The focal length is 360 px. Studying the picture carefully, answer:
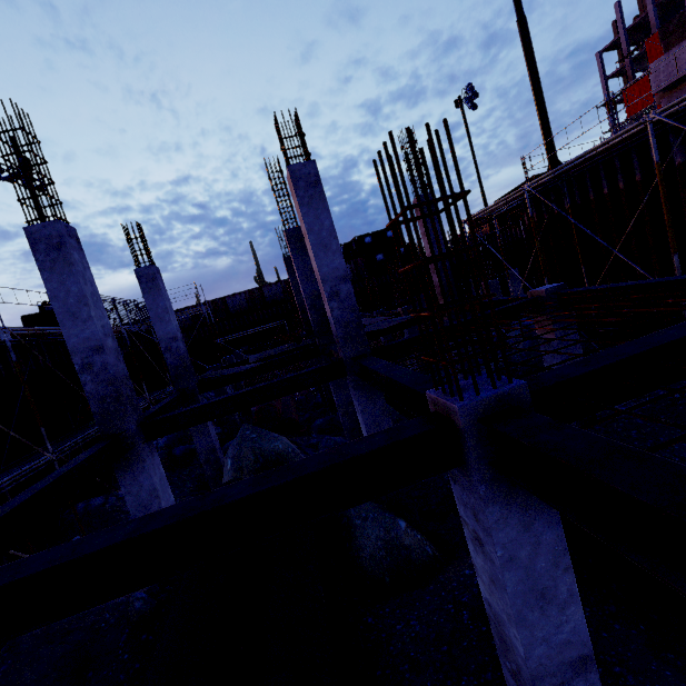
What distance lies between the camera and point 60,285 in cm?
661

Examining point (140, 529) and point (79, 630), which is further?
point (79, 630)

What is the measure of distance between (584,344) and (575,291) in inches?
238

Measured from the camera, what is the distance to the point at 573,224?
477 inches

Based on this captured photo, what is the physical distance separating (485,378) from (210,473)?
11.4 meters

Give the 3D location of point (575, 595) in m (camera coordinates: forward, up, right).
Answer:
(2.98, -2.10, 1.93)

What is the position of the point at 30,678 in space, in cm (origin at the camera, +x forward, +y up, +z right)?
(605, -574, -536)

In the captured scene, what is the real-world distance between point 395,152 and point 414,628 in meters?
6.75

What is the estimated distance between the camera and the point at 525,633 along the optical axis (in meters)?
2.91

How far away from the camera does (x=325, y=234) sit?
7419 mm

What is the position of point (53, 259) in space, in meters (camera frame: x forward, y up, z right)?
(6.57, 1.56, -5.38)

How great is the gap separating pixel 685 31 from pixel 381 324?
1281 cm

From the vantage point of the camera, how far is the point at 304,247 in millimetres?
12271

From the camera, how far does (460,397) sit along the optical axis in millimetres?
2776

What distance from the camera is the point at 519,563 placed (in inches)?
113

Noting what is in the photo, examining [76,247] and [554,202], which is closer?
[76,247]

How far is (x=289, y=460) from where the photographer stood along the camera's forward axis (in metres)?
8.86

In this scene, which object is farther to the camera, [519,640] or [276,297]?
[276,297]

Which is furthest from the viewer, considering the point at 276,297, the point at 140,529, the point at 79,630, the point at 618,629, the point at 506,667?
the point at 276,297

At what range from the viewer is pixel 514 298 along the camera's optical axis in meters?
9.71

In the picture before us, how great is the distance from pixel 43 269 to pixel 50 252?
33cm

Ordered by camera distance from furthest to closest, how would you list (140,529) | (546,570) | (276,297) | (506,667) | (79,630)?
(276,297)
(79,630)
(506,667)
(546,570)
(140,529)

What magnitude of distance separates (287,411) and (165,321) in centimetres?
894
